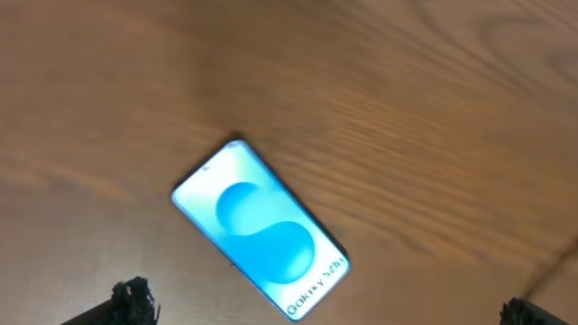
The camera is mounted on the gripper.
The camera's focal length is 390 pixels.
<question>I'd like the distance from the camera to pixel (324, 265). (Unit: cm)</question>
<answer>Roughly 34.2 cm.</answer>
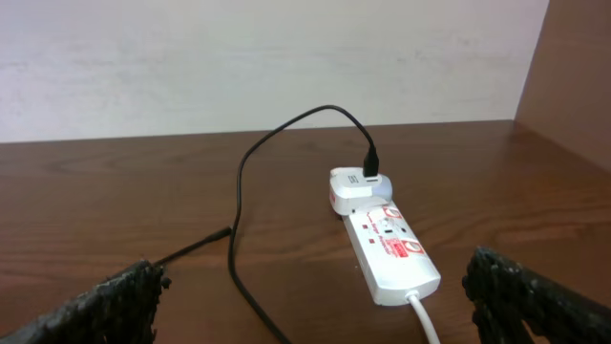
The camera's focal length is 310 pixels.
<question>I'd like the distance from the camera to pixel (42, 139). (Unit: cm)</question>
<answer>Roughly 57.8 cm.</answer>
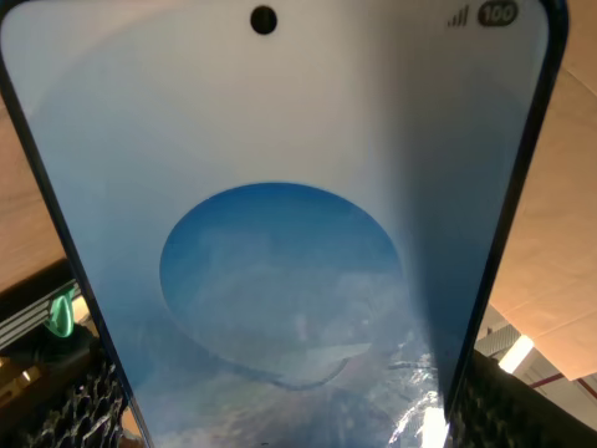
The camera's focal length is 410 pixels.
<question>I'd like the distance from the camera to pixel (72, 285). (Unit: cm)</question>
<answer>Roughly 37.3 cm.</answer>
